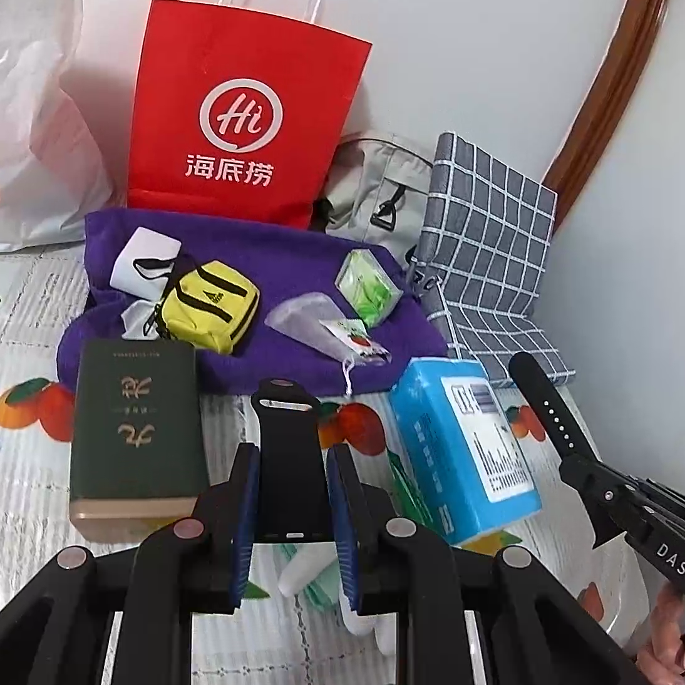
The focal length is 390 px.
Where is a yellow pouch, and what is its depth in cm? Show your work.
Position in the image: (209, 308)
Edge pixels: (170, 287), (246, 329)
Span in the image = √((246 - 170)² + (329 - 287)²) = 87 px
Physical span ≈ 7.4 cm
Depth = focal length × physical span / span in the image = 390 × 7.4 / 87 = 33.2 cm
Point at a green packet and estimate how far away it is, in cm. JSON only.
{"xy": [365, 285], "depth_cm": 39.9}
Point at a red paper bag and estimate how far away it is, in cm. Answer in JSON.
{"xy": [243, 99], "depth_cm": 32.2}
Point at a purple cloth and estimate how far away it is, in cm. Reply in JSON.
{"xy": [289, 262], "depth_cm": 44.2}
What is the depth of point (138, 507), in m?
0.17
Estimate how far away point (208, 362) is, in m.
0.28
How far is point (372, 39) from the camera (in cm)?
37.4
